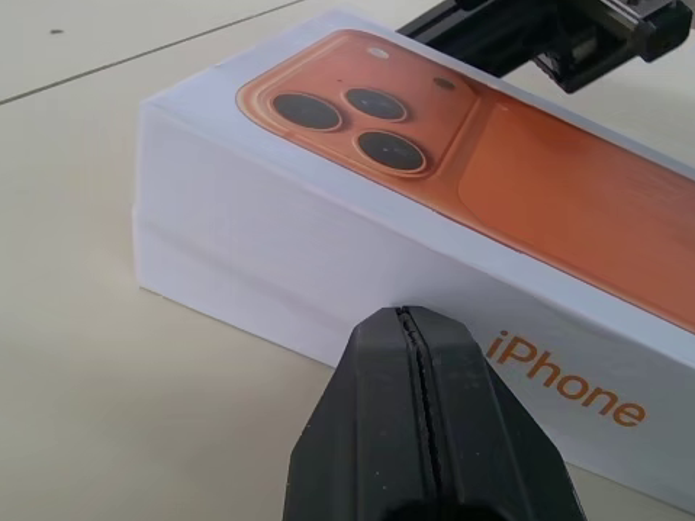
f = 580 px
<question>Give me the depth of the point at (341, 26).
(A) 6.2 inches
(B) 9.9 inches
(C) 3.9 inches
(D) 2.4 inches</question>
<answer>A</answer>
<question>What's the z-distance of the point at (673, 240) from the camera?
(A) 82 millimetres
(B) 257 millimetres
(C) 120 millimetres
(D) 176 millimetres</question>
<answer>C</answer>
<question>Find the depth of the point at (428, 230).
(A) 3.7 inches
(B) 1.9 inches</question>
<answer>A</answer>
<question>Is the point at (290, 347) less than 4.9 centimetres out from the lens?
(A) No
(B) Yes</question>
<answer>A</answer>
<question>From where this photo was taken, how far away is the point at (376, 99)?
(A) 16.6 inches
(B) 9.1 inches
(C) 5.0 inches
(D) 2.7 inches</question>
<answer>C</answer>
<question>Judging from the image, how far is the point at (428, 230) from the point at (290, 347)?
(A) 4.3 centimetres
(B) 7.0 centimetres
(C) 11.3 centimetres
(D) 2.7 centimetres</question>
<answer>A</answer>
